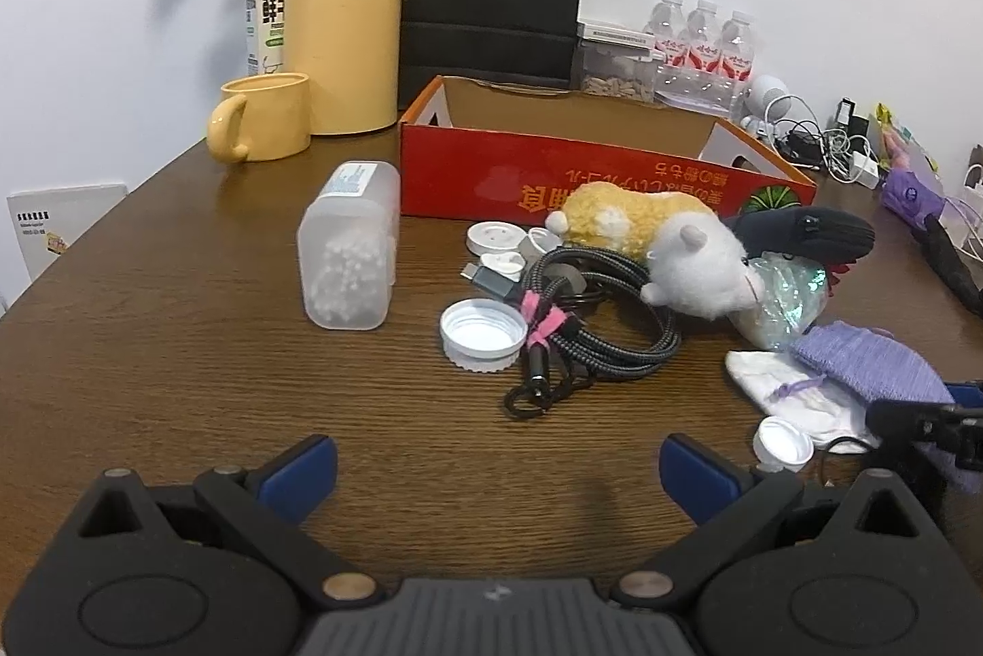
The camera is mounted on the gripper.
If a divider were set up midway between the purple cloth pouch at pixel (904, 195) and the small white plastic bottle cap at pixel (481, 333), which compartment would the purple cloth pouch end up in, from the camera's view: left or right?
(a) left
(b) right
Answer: (b) right
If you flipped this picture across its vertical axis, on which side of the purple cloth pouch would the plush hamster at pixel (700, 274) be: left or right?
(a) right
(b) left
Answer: (a) right
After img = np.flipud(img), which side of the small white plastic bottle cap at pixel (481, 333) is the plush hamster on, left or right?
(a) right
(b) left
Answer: (a) right
